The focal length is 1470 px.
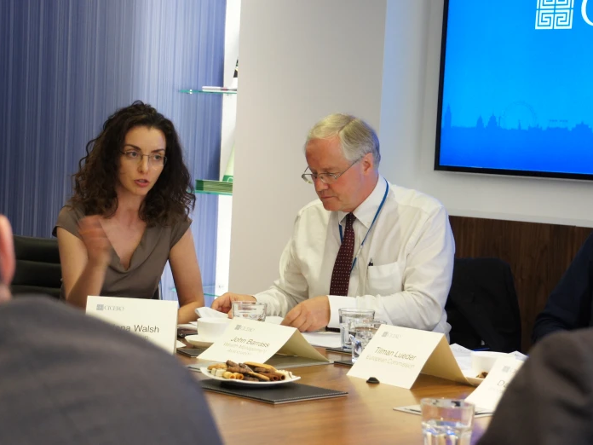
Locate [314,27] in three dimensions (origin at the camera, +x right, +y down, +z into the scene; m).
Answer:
(0.09, -0.95, 7.18)

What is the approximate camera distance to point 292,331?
3.77 meters

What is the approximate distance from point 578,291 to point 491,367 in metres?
1.35

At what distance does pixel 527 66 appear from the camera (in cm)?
664

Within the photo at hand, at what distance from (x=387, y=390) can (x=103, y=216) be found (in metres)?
2.41

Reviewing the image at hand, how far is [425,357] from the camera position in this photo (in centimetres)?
346

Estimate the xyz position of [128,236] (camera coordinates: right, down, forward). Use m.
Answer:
(-0.65, 0.05, 5.64)

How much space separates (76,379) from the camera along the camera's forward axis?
1.08 meters

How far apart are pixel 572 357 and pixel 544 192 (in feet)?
18.5

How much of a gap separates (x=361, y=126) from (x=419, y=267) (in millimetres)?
708

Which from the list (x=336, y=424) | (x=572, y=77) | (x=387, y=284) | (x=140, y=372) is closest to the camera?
(x=140, y=372)

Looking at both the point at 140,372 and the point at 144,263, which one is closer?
the point at 140,372

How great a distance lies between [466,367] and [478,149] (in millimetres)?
3173

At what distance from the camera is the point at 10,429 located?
3.45 ft

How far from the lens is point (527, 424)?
1.22m

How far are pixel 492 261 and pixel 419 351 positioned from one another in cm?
214

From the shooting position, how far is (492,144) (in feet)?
22.4

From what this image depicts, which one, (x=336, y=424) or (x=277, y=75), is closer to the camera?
(x=336, y=424)

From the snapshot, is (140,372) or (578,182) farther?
(578,182)

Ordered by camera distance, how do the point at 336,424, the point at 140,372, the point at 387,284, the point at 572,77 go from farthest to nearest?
the point at 572,77 → the point at 387,284 → the point at 336,424 → the point at 140,372

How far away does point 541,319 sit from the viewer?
4.87 meters

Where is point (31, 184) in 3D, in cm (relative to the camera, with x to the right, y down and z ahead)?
(-142, -20, 785)

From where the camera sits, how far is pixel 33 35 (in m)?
7.70
